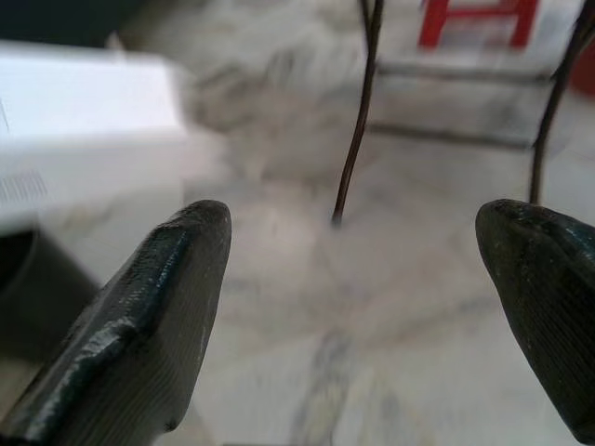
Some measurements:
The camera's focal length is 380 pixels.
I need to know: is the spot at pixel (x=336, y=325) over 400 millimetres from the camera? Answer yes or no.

Yes.

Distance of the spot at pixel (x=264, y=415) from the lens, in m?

The depth is 0.706 metres.

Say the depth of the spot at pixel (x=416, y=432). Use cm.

Approximately 65.8 centimetres.

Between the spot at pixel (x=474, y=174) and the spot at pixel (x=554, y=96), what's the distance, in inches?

11.2 inches or so.

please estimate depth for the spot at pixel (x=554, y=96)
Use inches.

Maybe 27.5 inches.

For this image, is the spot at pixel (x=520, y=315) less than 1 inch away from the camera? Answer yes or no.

No.

